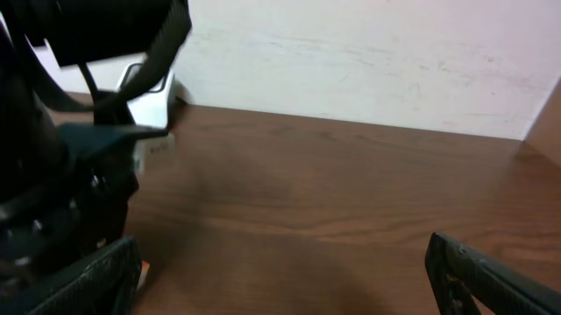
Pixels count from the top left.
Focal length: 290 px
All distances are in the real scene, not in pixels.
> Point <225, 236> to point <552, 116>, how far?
68.6 centimeters
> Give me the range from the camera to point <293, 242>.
31.0 centimeters
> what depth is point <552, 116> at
57.0 centimeters
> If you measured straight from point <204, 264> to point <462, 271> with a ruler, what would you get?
24.5 centimeters
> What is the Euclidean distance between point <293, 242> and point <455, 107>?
49.2 centimeters
